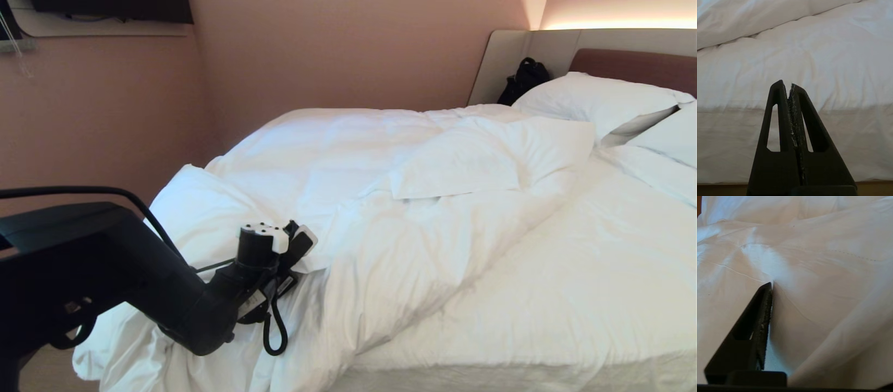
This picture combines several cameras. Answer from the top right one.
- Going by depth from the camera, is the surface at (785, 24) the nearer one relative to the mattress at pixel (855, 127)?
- no
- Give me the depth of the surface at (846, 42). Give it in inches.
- ~18.1 inches
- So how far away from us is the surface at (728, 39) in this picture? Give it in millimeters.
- ~408 millimeters
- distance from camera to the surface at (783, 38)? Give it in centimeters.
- ~45.3 centimeters
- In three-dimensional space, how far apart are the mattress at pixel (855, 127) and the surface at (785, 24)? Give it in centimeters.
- ~29.1 centimeters
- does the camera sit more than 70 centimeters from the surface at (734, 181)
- no
